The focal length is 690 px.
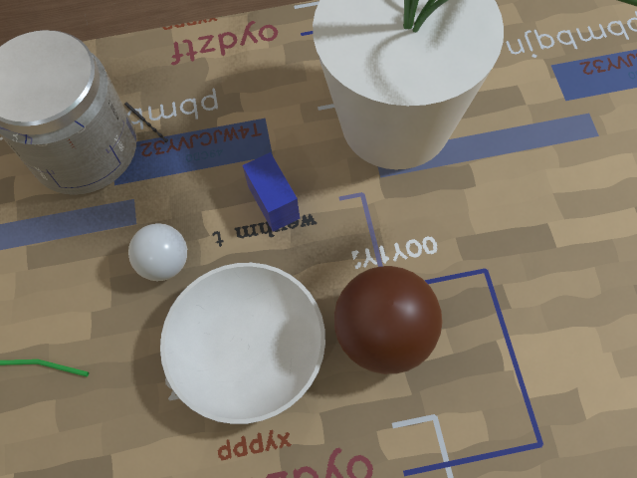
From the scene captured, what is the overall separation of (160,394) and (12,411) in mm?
106

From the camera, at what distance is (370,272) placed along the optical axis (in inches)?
18.11

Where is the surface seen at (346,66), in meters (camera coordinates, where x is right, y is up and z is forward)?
(0.019, 0.115, 0.459)

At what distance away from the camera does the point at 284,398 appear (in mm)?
471

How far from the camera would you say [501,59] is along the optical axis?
1.968 feet

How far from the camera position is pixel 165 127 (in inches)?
22.97

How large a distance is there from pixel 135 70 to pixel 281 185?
19.5cm

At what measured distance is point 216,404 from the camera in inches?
18.64

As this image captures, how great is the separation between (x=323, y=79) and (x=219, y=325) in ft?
0.770

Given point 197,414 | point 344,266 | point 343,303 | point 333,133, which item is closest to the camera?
point 343,303

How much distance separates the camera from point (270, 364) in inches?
19.43

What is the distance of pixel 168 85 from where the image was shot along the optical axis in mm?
601

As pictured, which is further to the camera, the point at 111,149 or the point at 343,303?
the point at 111,149

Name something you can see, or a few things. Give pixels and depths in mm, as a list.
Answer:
- ball (387, 320): 434 mm
- bowl (243, 343): 501 mm
- block (272, 191): 516 mm

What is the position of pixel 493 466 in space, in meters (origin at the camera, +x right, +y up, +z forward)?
(0.118, -0.153, 0.464)

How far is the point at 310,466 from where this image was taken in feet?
1.536

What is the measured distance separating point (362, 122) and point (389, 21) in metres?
0.071
